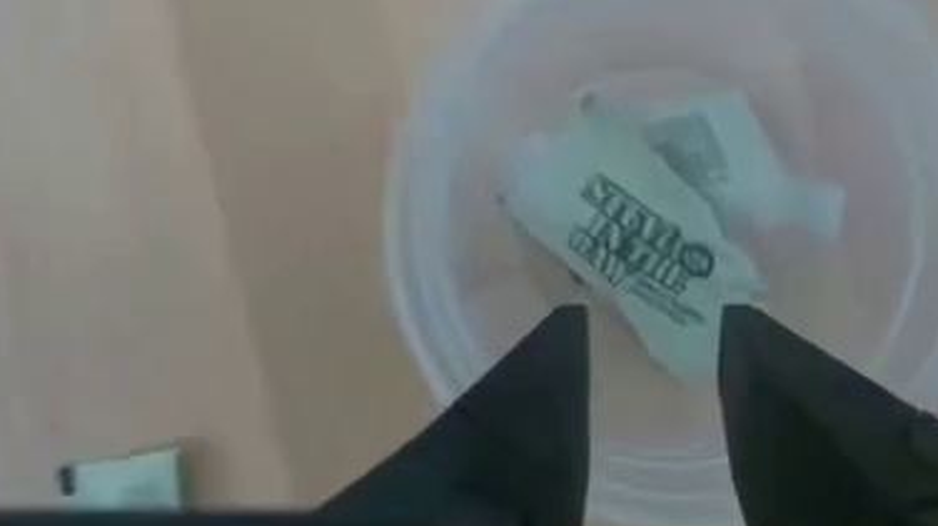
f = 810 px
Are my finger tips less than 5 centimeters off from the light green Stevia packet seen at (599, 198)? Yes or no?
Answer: no
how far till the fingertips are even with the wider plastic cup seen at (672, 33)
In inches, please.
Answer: 3.8 inches
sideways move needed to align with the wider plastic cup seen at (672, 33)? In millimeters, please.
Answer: 14 millimeters to the right
